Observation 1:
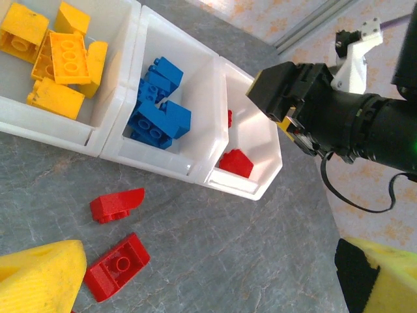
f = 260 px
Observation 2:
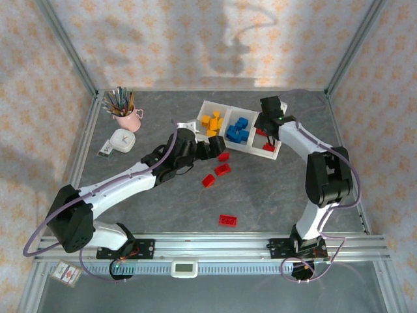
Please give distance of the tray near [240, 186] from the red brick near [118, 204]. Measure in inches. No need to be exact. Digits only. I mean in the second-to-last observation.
7
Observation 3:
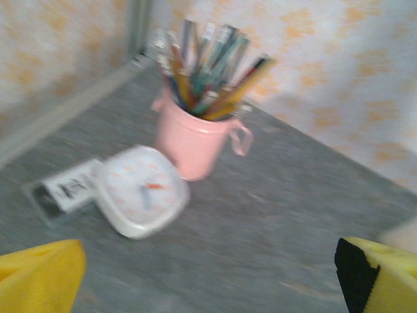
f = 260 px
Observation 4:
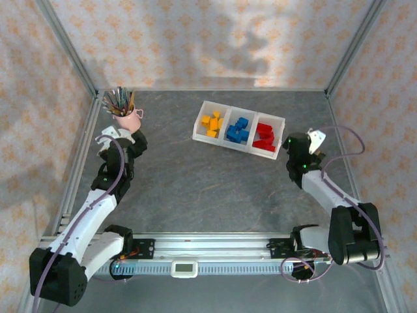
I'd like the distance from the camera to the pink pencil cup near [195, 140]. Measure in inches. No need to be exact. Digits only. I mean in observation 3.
12
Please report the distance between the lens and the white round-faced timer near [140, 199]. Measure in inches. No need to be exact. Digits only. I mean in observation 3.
11
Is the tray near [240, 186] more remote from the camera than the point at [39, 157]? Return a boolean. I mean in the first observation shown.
True
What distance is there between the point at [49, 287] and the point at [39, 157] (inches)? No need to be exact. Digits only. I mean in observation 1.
8
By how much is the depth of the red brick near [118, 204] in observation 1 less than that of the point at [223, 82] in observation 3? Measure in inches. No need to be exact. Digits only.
3
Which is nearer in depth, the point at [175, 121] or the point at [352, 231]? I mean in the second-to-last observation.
point at [175, 121]
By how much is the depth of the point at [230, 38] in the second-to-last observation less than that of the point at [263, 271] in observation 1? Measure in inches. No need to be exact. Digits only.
3
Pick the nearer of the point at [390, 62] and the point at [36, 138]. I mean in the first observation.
point at [36, 138]
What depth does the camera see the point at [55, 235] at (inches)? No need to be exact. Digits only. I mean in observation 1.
9
